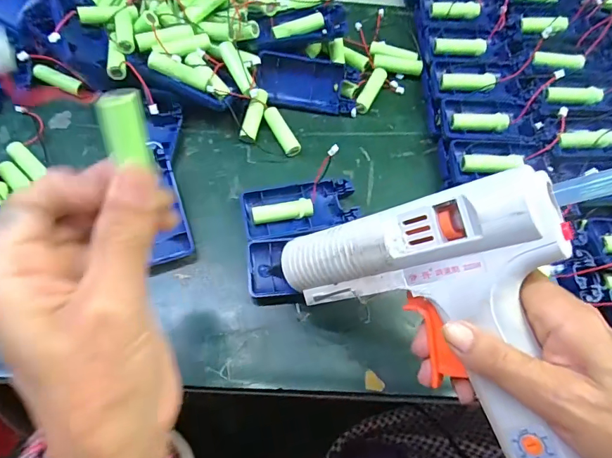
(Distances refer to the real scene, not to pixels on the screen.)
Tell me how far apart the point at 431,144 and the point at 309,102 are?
4.77 inches

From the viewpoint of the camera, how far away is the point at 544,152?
14.37 inches

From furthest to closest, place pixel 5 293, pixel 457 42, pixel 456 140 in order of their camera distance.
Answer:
pixel 457 42 > pixel 456 140 > pixel 5 293

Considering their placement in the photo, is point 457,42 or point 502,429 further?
point 457,42

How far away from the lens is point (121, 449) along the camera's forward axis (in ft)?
0.516

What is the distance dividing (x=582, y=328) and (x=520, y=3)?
390 millimetres

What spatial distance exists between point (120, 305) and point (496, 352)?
17.3 cm

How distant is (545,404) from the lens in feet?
0.639

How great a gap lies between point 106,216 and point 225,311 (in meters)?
0.169

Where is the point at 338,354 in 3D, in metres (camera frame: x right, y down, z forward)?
(0.024, 0.093, 0.317)

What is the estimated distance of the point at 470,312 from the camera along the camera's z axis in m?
0.228

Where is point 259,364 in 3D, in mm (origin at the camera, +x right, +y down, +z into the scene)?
(-34, 98, 309)

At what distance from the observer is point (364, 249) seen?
25.4cm

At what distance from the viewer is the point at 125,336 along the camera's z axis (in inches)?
6.15

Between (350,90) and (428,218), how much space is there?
0.214 meters

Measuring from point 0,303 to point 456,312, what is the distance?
0.681 ft

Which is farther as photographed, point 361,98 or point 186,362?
point 361,98

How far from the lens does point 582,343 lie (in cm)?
19.8

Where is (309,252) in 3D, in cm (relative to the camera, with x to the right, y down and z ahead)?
(0.2, 1.6, 28.4)

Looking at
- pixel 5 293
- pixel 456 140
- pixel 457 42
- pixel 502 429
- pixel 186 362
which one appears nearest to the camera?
pixel 5 293

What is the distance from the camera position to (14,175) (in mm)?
341

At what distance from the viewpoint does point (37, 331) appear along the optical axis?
0.502ft

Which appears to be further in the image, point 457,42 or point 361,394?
point 457,42
